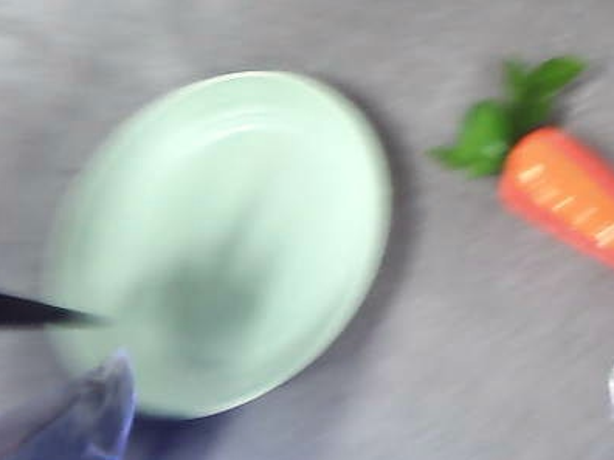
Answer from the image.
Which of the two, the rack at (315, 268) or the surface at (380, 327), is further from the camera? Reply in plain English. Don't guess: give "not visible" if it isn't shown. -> not visible
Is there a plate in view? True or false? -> True
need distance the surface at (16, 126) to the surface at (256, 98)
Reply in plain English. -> I get 19.0 centimetres.
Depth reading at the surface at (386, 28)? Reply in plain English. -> 42.3 centimetres from the camera.
